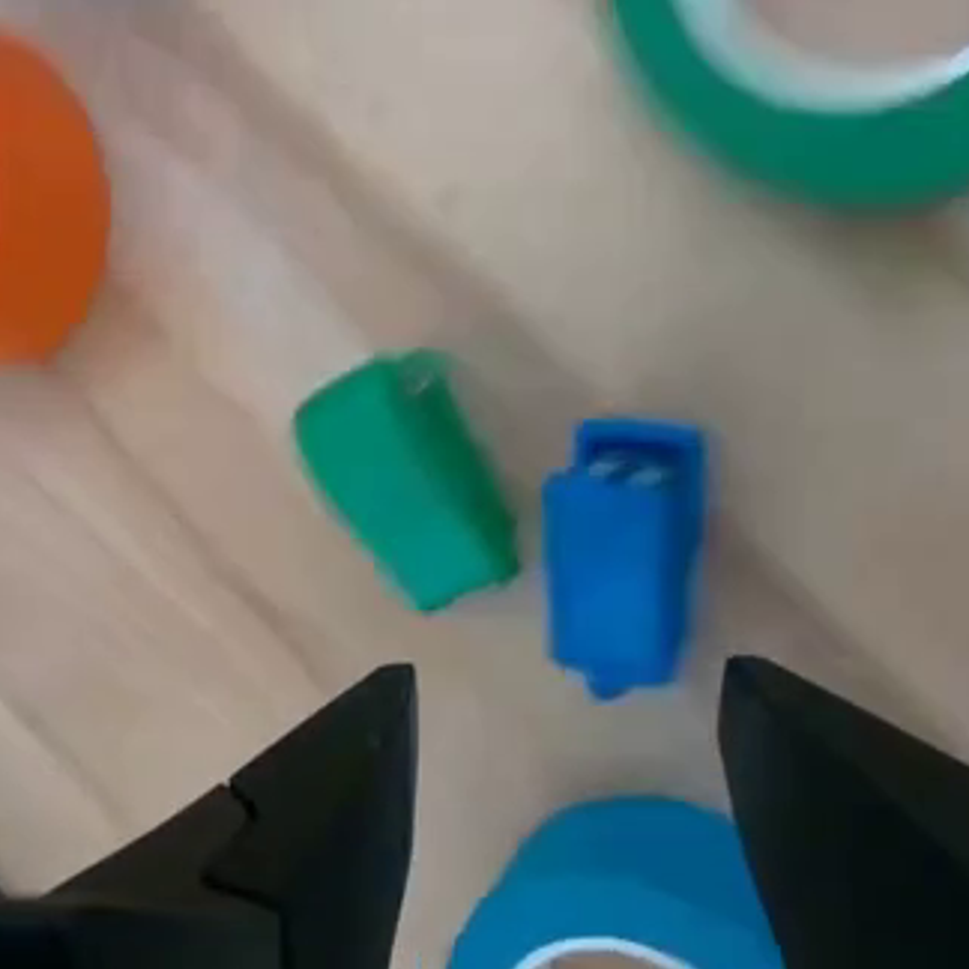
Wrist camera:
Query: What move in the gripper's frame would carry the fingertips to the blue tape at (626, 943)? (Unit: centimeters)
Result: right by 1 cm, then down by 5 cm, then forward by 1 cm
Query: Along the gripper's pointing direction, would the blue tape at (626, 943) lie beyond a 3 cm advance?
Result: no
